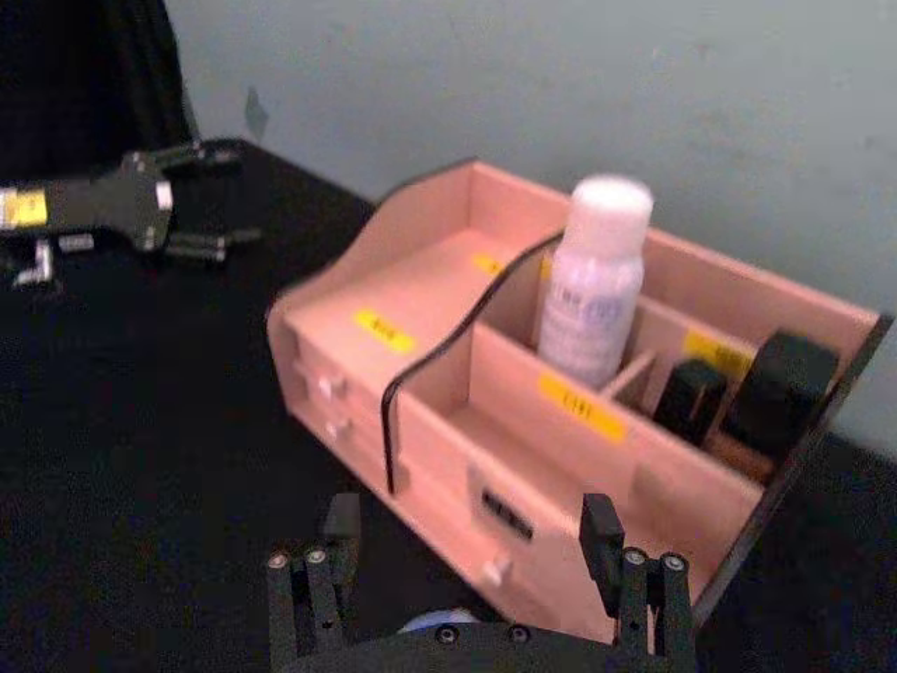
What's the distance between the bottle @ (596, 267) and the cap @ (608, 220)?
Straight line: 22 mm.
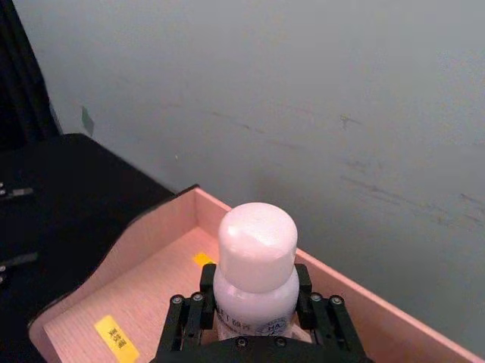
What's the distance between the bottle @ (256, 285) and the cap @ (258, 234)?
Straight line: 22 mm.
